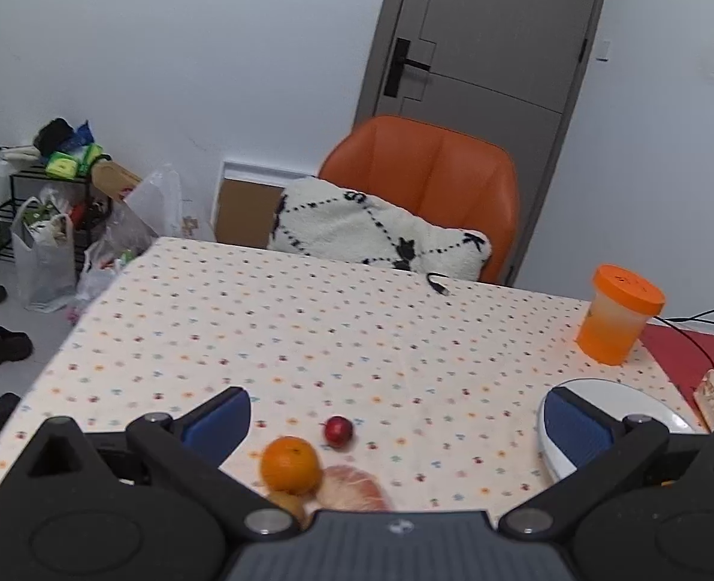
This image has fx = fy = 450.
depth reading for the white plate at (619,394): 15.4 inches.
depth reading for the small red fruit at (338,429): 12.7 inches.
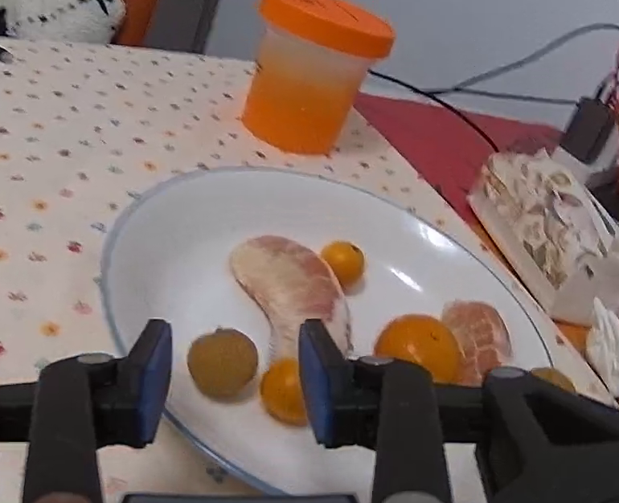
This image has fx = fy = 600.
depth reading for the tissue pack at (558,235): 14.6 inches.
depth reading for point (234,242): 11.6 inches.
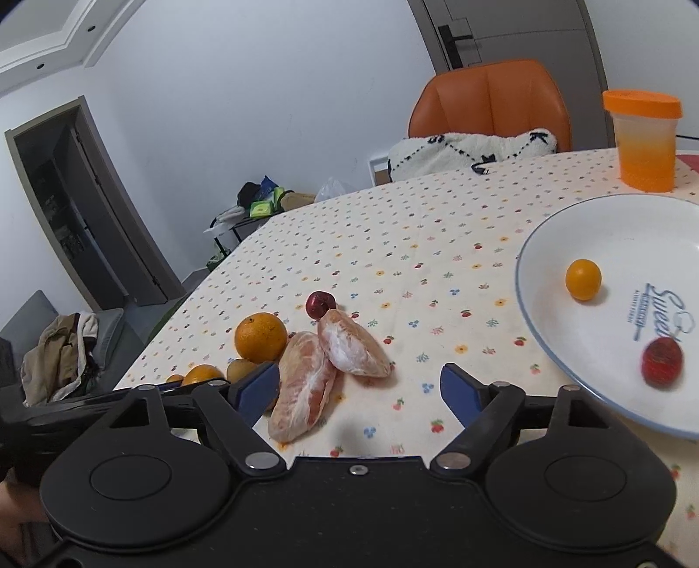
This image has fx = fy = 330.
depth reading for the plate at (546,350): 4.8 inches.
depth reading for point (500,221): 11.5 inches.
